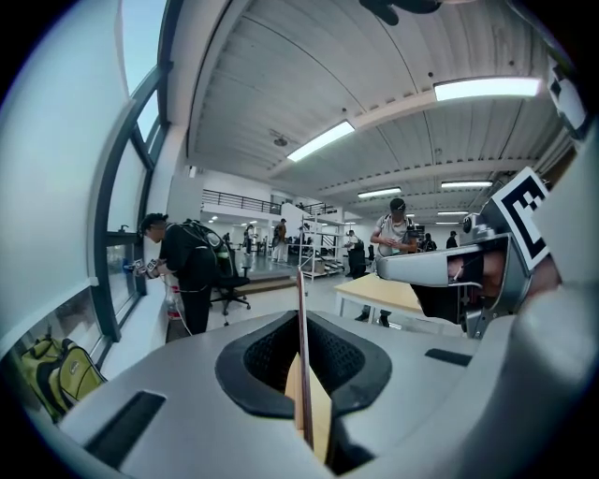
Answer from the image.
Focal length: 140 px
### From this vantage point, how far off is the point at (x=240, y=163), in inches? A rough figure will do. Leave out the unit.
111

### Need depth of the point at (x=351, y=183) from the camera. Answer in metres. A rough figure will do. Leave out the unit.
3.60

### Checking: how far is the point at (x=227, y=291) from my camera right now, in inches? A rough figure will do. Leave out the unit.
80

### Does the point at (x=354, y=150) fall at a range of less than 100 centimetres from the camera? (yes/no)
no

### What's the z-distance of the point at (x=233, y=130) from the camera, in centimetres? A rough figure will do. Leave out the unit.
182

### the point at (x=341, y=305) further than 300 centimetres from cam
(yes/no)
no

